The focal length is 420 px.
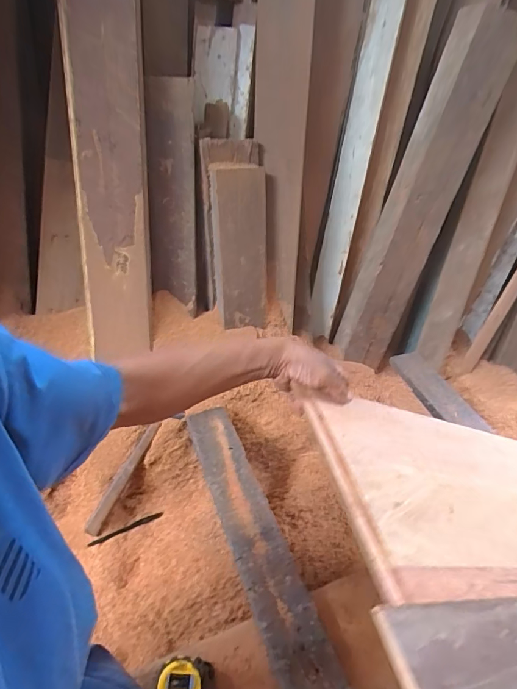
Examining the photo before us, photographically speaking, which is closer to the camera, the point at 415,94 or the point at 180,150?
the point at 180,150

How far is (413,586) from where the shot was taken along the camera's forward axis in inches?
15.01

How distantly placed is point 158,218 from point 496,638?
0.84 m

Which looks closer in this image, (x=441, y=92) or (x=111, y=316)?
(x=111, y=316)

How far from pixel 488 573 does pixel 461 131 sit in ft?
3.11

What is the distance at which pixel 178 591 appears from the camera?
69.3cm

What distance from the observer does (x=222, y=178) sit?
0.85 meters

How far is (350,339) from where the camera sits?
1190mm

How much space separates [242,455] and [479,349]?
39.11 inches

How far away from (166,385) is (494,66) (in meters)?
1.02

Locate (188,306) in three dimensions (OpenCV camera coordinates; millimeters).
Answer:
(-158, -87, 948)

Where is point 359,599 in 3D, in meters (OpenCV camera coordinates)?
(0.157, 0.395, 0.648)

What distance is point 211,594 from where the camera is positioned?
68.5 cm

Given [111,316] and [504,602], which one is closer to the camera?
[504,602]

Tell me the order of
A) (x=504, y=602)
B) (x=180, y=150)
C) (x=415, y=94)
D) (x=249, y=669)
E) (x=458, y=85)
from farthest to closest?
(x=415, y=94), (x=458, y=85), (x=180, y=150), (x=249, y=669), (x=504, y=602)

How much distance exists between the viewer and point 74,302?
3.055 ft

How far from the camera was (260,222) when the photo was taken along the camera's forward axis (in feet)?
3.12

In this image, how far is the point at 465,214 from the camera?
1.09m

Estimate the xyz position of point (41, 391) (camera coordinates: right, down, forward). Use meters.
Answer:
(-0.171, 0.037, 0.328)

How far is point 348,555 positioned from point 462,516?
13.20 inches

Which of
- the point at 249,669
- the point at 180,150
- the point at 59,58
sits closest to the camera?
the point at 249,669

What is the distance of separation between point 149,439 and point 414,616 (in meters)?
0.62

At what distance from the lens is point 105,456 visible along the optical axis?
84.4cm
